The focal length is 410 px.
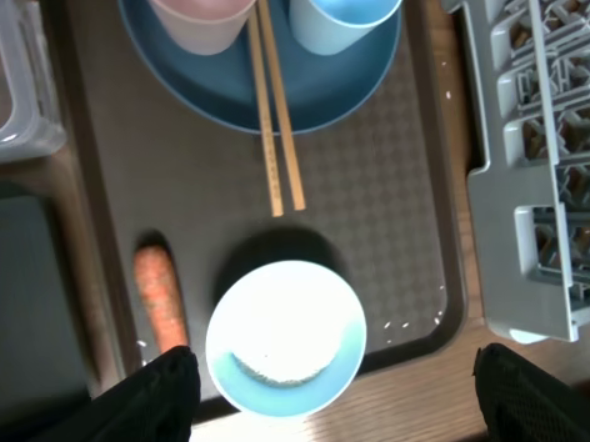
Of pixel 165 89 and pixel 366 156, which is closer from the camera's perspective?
pixel 165 89

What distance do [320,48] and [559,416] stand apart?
0.310 metres

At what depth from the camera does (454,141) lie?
1.229 feet

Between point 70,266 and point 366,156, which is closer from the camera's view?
point 70,266

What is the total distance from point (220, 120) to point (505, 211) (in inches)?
9.71

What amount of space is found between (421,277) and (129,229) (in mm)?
254

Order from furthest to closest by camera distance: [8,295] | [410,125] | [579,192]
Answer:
[579,192], [410,125], [8,295]

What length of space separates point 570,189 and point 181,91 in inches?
15.09

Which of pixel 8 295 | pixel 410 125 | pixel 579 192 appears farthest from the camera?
pixel 579 192

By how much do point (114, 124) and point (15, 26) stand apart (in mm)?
100

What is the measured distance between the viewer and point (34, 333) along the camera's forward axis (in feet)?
1.023

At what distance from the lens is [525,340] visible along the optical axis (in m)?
0.359

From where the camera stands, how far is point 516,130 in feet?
1.042

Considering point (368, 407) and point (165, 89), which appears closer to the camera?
point (165, 89)

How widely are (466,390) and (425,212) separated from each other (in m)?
0.184

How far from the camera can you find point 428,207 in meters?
0.370

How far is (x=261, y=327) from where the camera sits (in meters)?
0.331

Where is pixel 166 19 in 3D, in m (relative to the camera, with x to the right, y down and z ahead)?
(-0.079, -0.126, 0.261)

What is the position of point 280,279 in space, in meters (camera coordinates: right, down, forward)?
(-0.011, 0.046, 0.321)

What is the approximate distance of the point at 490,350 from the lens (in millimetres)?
89

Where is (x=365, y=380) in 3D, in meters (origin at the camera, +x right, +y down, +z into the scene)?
(0.065, 0.146, 0.367)

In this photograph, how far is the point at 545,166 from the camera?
28.9 centimetres

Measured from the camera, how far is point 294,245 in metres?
0.347
